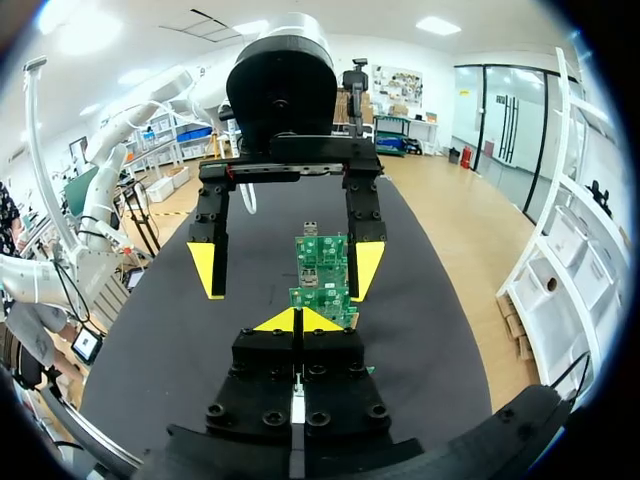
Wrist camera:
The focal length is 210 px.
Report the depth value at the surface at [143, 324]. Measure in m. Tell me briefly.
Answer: Looking through the camera, the surface at [143, 324] is about 0.284 m away.
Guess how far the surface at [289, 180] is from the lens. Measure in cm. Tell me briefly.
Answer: From where the picture was taken, the surface at [289, 180] is about 16.7 cm away.
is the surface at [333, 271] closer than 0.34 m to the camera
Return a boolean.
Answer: true
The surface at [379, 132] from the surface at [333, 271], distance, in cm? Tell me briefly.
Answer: The surface at [379, 132] and the surface at [333, 271] are 382.5 cm apart.
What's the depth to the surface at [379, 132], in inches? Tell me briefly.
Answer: From the lens, the surface at [379, 132] is about 132.0 in away.
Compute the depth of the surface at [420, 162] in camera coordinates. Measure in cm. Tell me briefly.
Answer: The camera is separated from the surface at [420, 162] by 314.9 cm.
